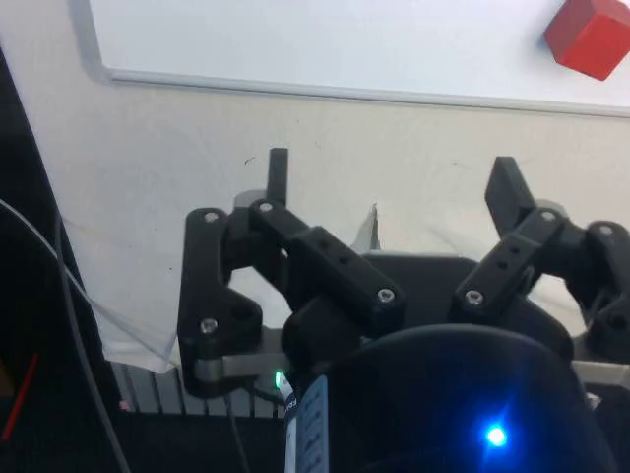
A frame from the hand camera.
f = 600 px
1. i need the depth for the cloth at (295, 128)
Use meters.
~0.615m
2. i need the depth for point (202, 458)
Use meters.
~1.045m
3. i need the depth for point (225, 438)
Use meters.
~1.065m
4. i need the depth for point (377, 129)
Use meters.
~0.613m
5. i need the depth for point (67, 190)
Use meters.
~0.684m
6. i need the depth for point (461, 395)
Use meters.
~0.105m
